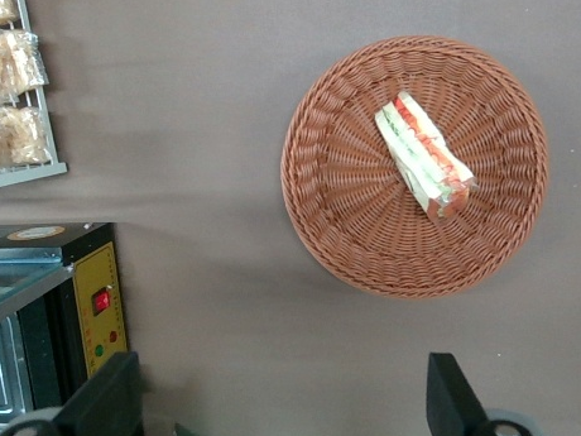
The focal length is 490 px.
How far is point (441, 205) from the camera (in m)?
0.480
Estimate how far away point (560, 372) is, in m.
0.637
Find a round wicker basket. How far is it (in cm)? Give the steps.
Location: (332, 185)
Edge pixels: (281, 168), (547, 168)
Size in the image = 547 - 281 = 266 px
Real size ≈ 29.2 cm
Distance = focal length · real size / size in the image = 490 · 29.2 / 266 = 53.8 cm
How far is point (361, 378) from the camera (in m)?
0.655
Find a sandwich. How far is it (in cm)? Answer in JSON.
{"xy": [423, 154], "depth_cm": 49.5}
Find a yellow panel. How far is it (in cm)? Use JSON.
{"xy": [94, 305], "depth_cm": 56.7}
